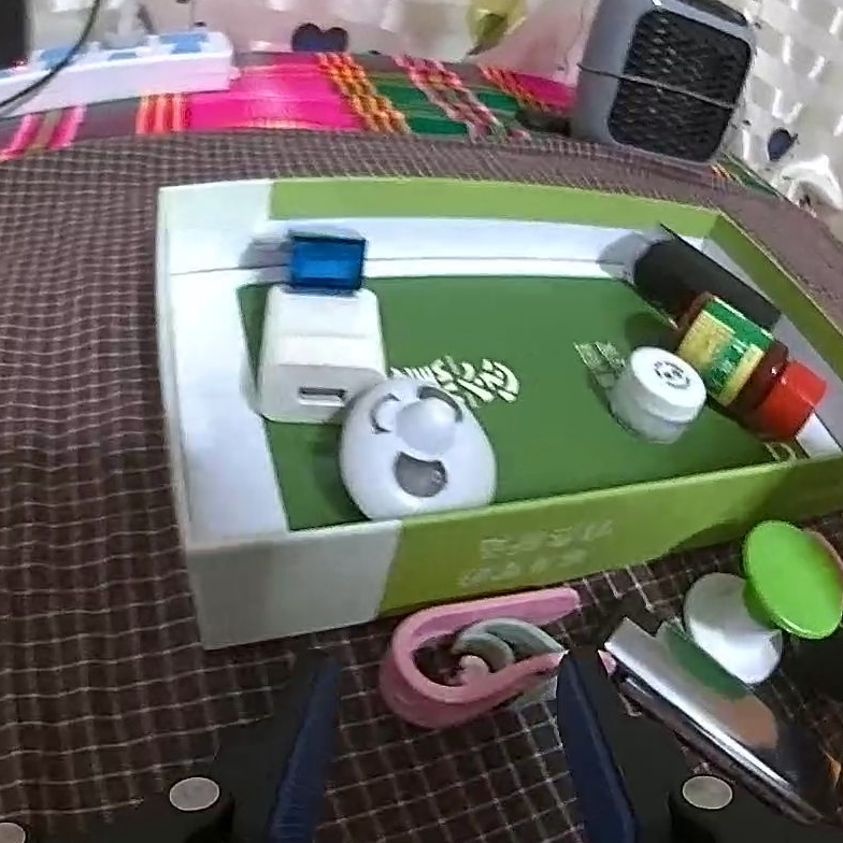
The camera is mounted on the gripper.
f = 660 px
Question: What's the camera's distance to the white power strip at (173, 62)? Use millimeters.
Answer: 311

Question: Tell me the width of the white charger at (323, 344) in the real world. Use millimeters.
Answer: 32

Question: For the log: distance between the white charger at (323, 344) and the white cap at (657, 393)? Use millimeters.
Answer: 97

